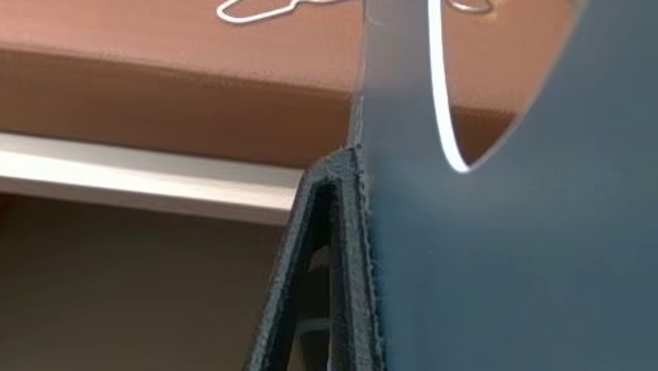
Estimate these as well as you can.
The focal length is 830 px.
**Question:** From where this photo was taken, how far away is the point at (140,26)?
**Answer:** 0.714 metres.

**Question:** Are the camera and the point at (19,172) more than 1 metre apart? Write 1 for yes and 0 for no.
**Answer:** 0

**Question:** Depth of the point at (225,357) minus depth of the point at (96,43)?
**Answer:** 0.333 metres.

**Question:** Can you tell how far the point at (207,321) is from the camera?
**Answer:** 1.056 metres.

